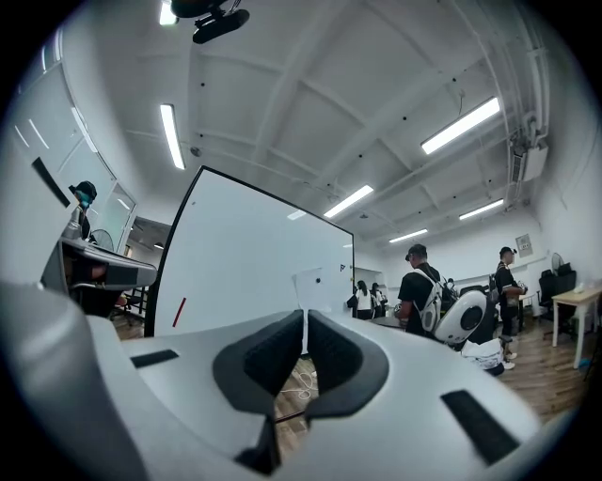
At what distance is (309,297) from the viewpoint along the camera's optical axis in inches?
32.66

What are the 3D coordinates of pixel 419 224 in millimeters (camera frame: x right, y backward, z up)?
(3800, -3808, 502)

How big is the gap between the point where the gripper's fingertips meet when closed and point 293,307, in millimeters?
724

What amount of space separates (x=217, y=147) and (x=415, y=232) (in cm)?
574.3

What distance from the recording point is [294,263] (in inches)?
32.52

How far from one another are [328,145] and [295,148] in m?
0.702

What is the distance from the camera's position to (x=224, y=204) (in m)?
0.652

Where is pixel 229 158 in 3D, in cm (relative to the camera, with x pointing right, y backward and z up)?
(-178.9, -299.5, 200.9)

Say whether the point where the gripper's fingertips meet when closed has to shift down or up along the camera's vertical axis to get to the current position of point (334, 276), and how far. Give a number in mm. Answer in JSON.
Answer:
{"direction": "down", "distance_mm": 219}

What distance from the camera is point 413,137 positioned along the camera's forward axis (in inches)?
73.79

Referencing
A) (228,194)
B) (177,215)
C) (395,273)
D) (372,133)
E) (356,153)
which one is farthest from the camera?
(395,273)

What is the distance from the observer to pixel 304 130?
7.598 ft

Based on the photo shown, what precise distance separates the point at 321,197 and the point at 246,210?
3650 mm

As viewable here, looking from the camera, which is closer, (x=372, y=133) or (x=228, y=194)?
(x=228, y=194)

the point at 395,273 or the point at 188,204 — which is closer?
the point at 188,204

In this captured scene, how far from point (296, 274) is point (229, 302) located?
39.4cm

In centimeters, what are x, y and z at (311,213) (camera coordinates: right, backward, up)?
(6.7, -101.4, 18.7)

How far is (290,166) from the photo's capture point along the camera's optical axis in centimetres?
322.2

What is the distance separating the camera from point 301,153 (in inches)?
111.81

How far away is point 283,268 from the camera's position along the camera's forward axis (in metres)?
0.774

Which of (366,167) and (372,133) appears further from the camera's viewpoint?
(366,167)

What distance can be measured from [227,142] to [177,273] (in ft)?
10.885

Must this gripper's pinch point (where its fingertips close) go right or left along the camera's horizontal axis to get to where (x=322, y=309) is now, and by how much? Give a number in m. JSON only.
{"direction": "right", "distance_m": 0.134}

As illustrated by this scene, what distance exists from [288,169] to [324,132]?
1.280 m

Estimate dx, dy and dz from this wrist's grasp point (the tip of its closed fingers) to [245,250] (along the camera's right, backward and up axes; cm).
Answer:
(-27.7, -56.3, -0.1)

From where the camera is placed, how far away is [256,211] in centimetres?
75.4

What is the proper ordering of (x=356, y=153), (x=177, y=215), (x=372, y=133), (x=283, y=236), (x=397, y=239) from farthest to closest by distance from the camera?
(x=397, y=239) > (x=356, y=153) > (x=372, y=133) > (x=283, y=236) > (x=177, y=215)
